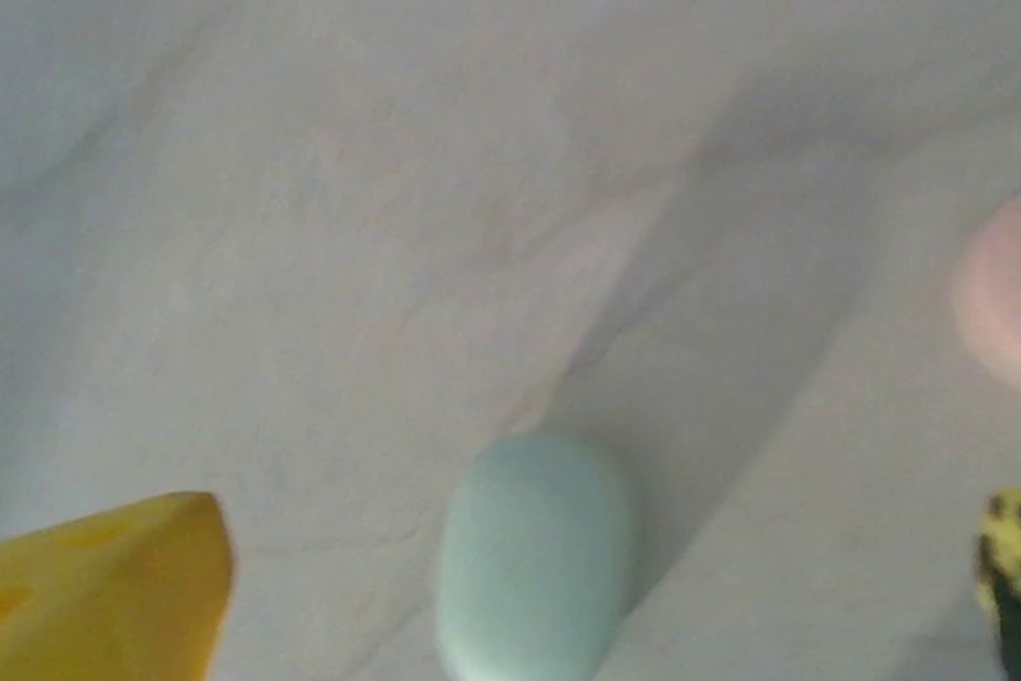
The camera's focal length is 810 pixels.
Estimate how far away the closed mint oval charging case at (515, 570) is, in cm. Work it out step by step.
Real span: about 5.1 cm
Edges: (437, 558), (632, 590)
Span in the image = sqrt((632 - 437)^2 + (590 - 558)^2) = 198 px
Depth = focal length * real span / span in the image = 810 * 5.1 / 198 = 20.9 cm
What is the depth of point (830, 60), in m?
0.191
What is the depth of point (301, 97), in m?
0.249
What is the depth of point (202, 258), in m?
0.254
